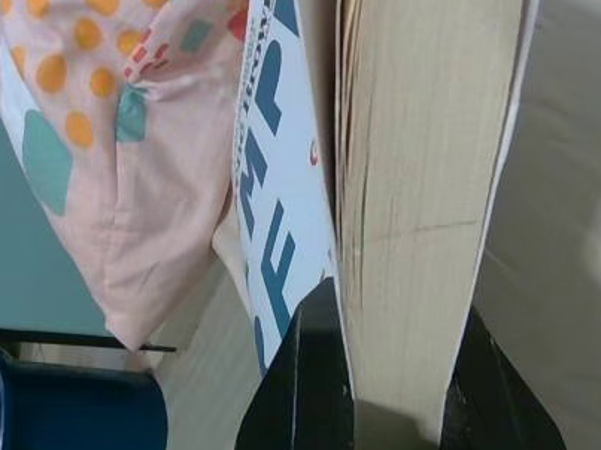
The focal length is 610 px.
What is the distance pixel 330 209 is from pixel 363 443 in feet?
0.096

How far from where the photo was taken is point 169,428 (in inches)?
40.60

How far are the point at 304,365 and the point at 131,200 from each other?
248mm

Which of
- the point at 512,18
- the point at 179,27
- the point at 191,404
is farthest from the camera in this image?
the point at 191,404

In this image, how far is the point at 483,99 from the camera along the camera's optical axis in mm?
63

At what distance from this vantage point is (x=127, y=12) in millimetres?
279

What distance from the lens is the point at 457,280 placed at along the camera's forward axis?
0.067m

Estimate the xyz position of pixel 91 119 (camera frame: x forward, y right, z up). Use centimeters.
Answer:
(29.7, -9.9, 5.0)

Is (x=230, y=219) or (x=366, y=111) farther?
(x=230, y=219)

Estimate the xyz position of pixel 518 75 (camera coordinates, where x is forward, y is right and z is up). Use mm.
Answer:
(63, 23, 16)

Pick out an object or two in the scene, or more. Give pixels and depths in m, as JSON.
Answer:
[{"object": "page block", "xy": [427, 166], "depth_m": 0.064}, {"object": "blue cup", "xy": [54, 440], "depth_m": 0.952}]

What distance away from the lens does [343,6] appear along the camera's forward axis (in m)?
0.064

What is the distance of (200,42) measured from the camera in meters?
0.295

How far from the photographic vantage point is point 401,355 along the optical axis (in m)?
0.069

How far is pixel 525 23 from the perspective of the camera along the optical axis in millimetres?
61
